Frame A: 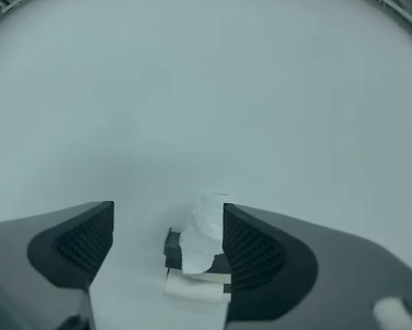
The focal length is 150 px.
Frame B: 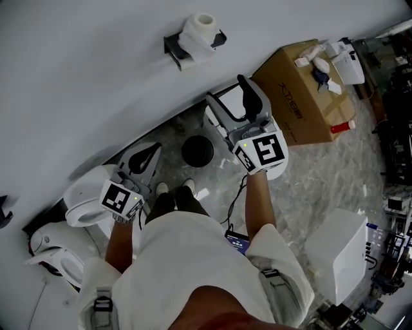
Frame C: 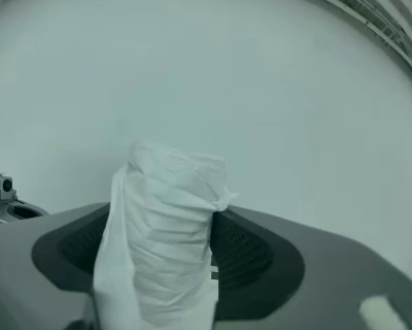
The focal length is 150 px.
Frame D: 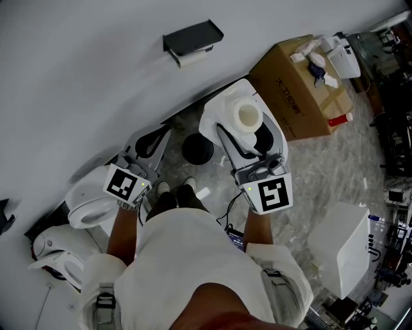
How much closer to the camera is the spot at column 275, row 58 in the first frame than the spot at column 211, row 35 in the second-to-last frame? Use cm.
9.1 centimeters
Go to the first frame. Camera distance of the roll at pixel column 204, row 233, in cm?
25.0 centimeters
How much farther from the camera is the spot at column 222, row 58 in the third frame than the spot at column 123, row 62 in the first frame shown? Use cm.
13.3 centimeters
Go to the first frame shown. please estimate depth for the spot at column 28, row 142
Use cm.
30.7 centimeters
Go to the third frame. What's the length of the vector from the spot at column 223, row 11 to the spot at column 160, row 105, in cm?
57.4 centimeters
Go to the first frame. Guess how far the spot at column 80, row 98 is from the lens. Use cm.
33.8 centimeters
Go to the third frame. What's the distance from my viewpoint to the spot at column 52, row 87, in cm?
36.1 centimeters
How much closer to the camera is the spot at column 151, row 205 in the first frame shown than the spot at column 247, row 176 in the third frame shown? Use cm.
13.9 centimeters
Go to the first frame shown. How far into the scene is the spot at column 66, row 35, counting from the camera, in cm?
34.7 centimeters
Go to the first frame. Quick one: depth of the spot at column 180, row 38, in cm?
38.4 centimeters
